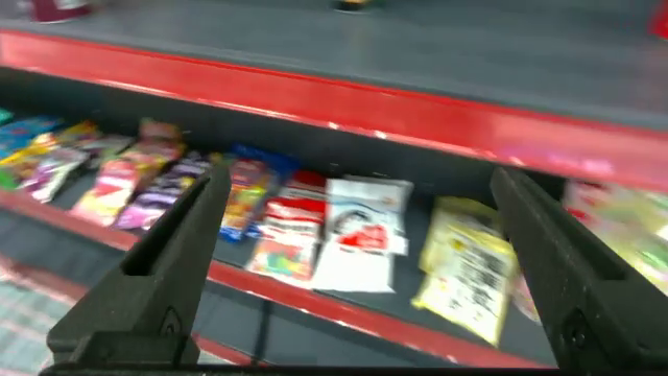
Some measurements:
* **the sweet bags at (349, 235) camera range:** 64.2cm
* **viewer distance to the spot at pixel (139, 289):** 7.5cm
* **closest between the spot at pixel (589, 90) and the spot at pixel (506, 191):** the spot at pixel (506, 191)
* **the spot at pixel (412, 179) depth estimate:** 76.0cm
